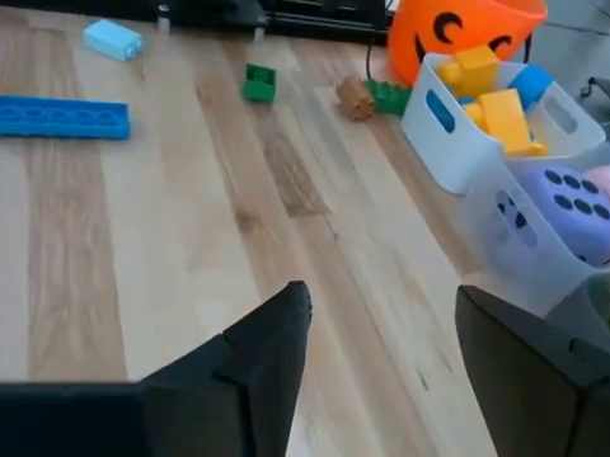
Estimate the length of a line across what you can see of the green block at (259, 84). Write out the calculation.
Actual span ≈ 3.7 cm
Opposite edges: (256, 101), (263, 67)
Span in pixels = √((263 - 256)² + (101 - 67)²) = 35 px
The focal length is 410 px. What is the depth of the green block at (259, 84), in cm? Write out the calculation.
Distance from the camera = focal length × actual span / span in pixels = 410 × 3.7 / 35 = 43.3 cm
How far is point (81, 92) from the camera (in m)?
0.36
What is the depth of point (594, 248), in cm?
33.2
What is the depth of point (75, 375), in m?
0.23
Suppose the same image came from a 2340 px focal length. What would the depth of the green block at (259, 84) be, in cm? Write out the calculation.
Distance from the camera = focal length × actual span / span in pixels = 2340 × 3.7 / 35 = 247.4 cm
